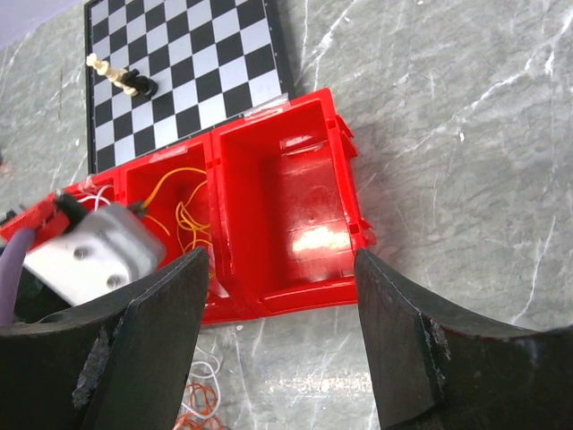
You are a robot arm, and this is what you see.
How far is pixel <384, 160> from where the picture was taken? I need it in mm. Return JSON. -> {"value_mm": 344}
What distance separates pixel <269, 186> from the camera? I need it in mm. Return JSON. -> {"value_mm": 382}
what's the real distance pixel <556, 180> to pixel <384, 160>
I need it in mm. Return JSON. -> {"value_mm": 141}
